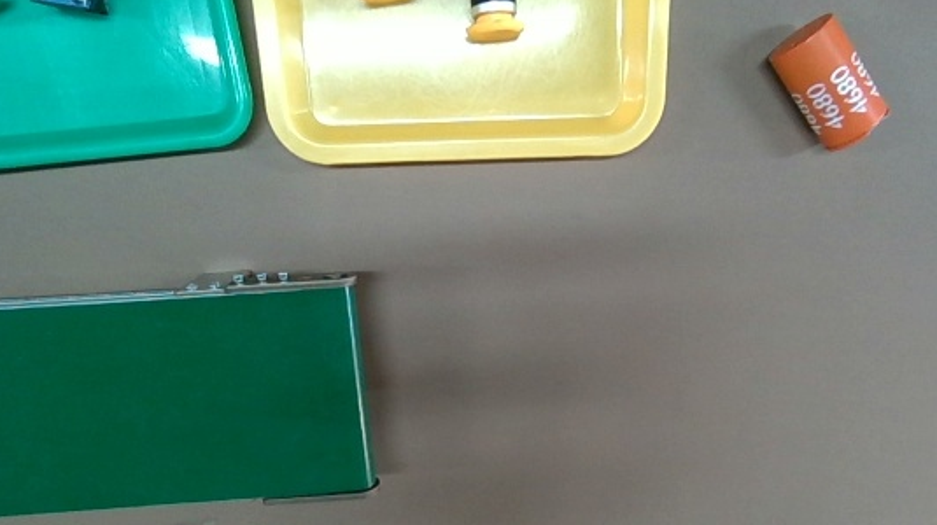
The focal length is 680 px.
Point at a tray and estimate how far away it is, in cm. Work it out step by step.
Pixel: (384, 84)
Endpoints: (260, 50), (666, 50)
Size in the image = 666 - 260 = 406 px
Physical size ≈ 26.7 cm
Depth = focal length * physical size / size in the image = 680 * 26.7 / 406 = 44.7 cm
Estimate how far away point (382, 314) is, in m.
0.517
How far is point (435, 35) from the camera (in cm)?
45.9
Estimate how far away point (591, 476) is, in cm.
57.5
